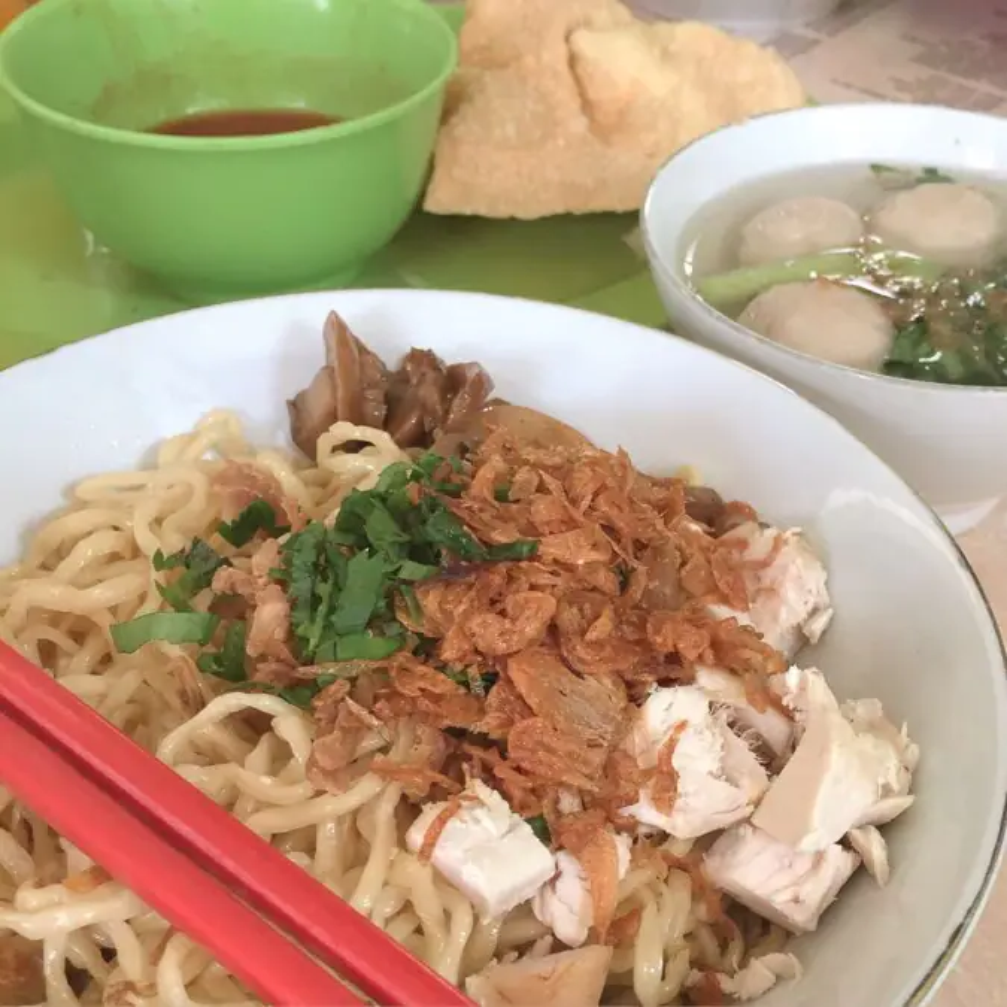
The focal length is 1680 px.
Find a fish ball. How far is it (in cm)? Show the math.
Location: (824, 322)
Opposite edges: (749, 305), (892, 339)
Size in pixels = √((892 - 749)² + (339 - 305)²) = 147 px
Real size ≈ 3.3 cm
Distance from the camera = focal length · real size / size in pixels = 1680 · 3.3 / 147 = 37.7 cm
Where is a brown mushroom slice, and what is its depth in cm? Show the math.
Location: (515, 427)
Opposite edges: (439, 437), (593, 445)
Size in pixels = √((593 - 439)² + (445 - 437)²) = 154 px
Real size ≈ 3.3 cm
Distance from the camera = focal length · real size / size in pixels = 1680 · 3.3 / 154 = 36.0 cm
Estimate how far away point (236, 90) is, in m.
0.45
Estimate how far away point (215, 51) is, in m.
0.45
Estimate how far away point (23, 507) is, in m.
0.36
